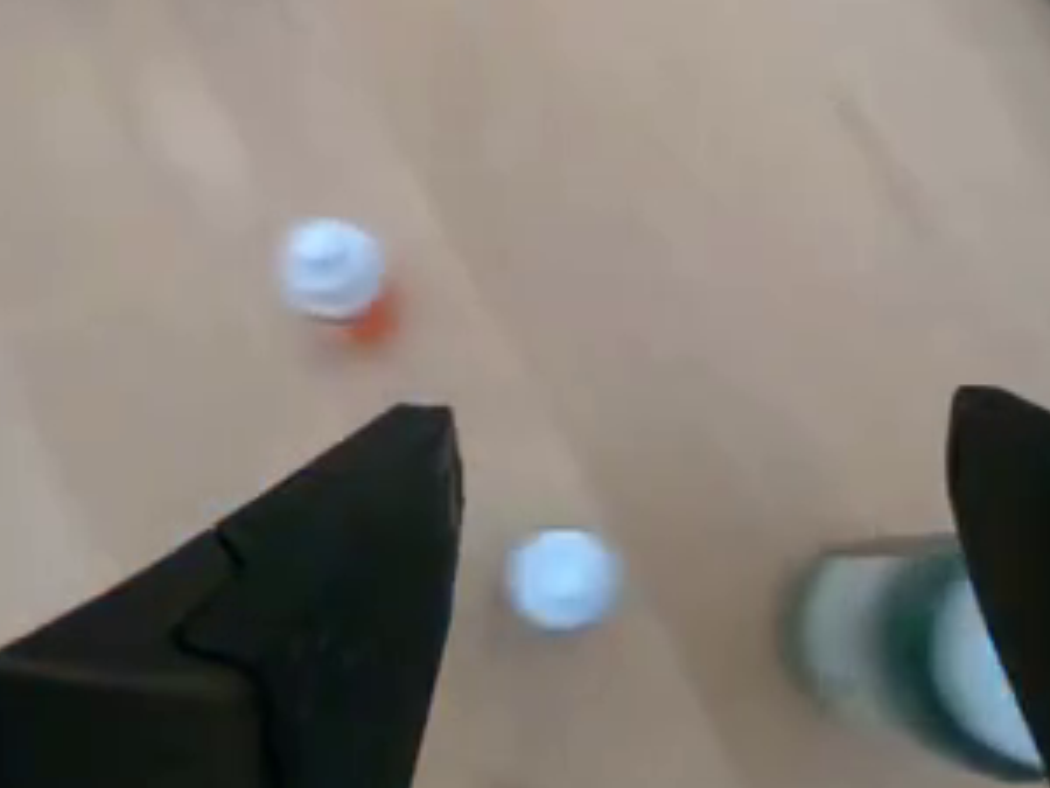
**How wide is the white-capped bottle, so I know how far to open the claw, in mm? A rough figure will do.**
18

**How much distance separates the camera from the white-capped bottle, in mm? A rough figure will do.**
191

